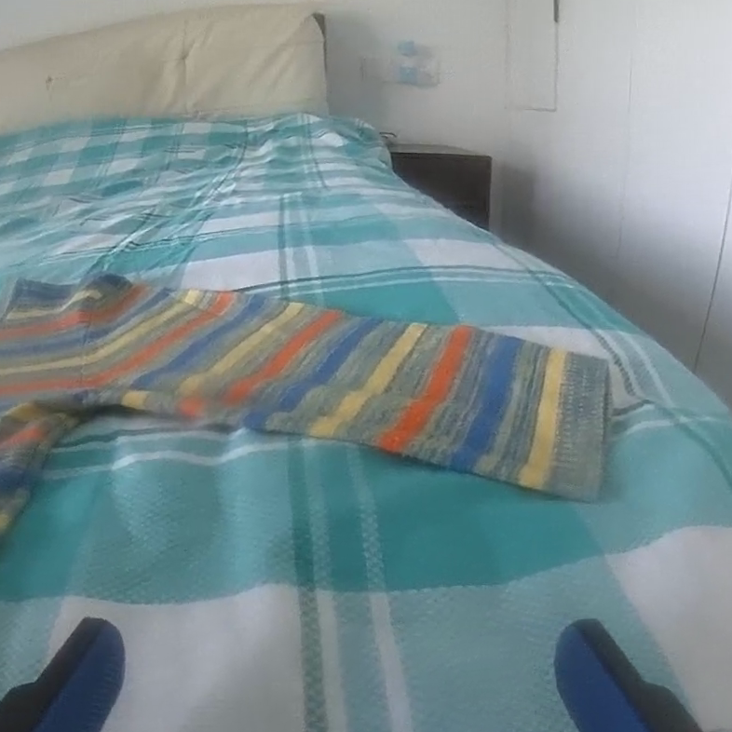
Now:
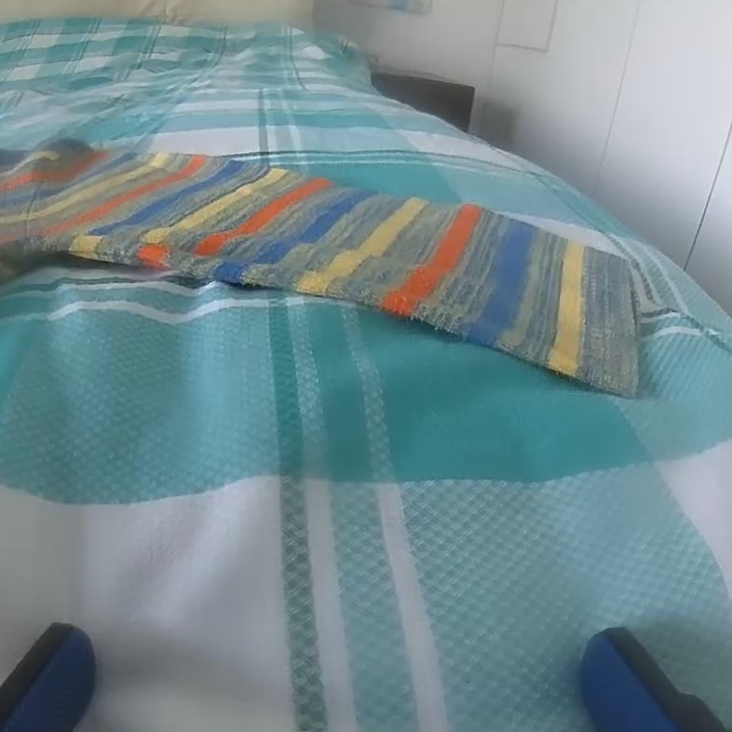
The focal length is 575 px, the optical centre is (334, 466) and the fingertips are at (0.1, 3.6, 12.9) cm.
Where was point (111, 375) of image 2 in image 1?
[164, 513]
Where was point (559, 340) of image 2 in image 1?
[533, 455]
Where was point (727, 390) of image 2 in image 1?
[687, 479]
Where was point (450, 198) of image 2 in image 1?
[447, 318]
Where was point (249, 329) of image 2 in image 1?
[272, 468]
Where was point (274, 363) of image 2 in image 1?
[291, 497]
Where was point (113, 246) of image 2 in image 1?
[158, 400]
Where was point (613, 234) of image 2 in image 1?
[600, 328]
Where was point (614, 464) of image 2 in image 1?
[568, 561]
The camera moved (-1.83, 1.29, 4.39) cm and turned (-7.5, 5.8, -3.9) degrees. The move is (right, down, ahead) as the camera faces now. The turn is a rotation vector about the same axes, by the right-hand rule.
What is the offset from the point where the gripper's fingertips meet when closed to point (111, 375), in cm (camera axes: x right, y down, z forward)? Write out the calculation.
Same point in image 1: (164, 513)
Lens distortion: too large to triangulate
Depth by eye ~ 15.0 cm
Right of the camera ~ -6.2 cm
Down from the camera ~ -2.5 cm
From the fingertips = (right, down, depth) - fingertips = (-6.2, -2.5, 15.0) - (0.1, 3.6, 12.9) = (-6.3, -6.1, 2.1) cm
Between the fingers? no
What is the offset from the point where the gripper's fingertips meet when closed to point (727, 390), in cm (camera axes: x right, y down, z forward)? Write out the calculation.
Same point in image 1: (687, 479)
Lens distortion: too large to triangulate
Depth by eye ~ 16.9 cm
Right of the camera ~ 14.1 cm
Down from the camera ~ -2.7 cm
From the fingertips = (right, down, depth) - fingertips = (14.1, -2.7, 16.9) - (0.1, 3.6, 12.9) = (14.0, -6.3, 4.0) cm
Between the fingers? no
